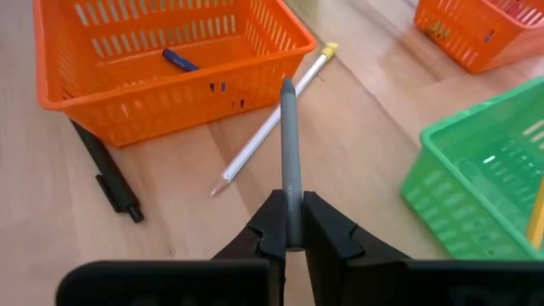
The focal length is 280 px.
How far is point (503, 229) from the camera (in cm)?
11.7
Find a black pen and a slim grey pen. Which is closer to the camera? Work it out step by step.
Black pen: pixel (106, 173), depth: about 16.5 cm
Slim grey pen: pixel (289, 127), depth: about 12.3 cm
Comparison: 12.3 < 16.5
Closer: slim grey pen
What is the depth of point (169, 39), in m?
0.231
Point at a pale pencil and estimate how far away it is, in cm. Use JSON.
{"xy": [268, 127], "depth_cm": 19.8}
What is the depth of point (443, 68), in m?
0.264
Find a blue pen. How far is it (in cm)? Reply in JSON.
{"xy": [180, 59], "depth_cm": 22.2}
